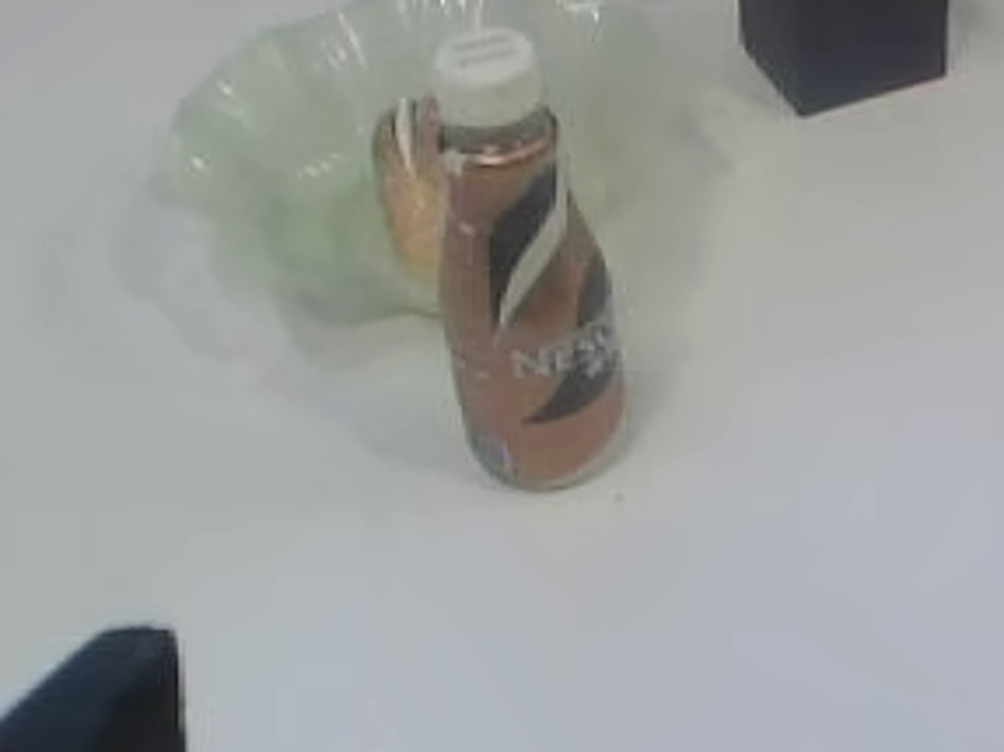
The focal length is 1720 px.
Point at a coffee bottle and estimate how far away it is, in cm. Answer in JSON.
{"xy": [519, 278], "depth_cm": 53.4}
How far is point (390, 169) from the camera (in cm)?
66.3
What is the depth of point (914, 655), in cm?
51.8
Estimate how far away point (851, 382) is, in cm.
61.4
